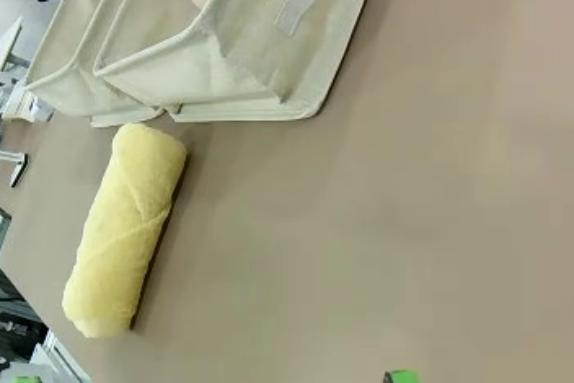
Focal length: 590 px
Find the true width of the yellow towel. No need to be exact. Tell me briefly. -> Roughly 8 cm.
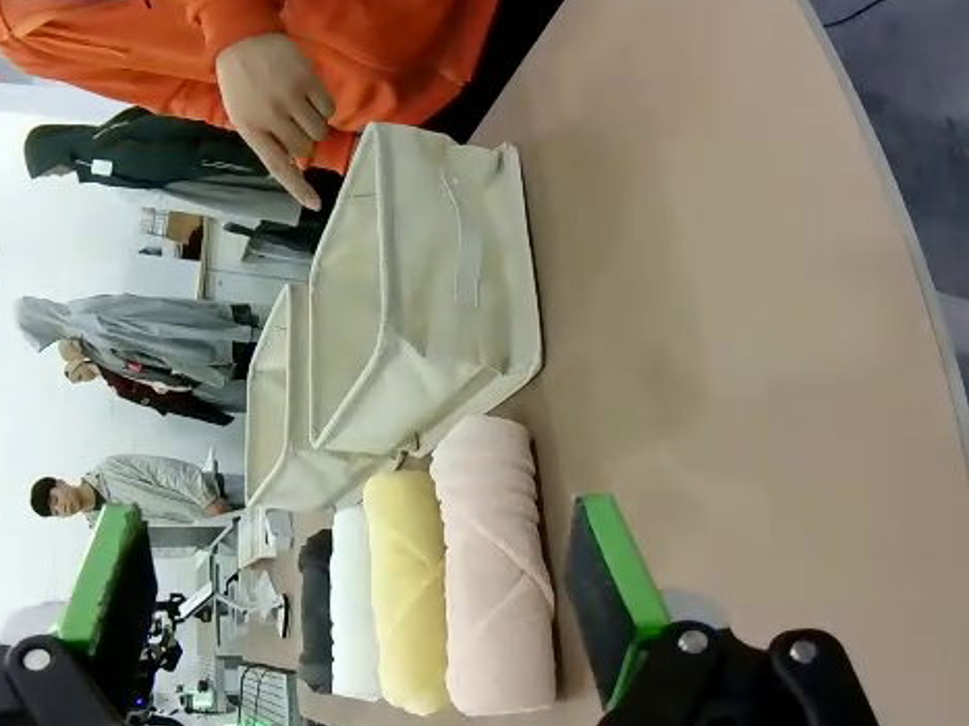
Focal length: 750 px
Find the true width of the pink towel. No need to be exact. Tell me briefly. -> Roughly 7 cm.
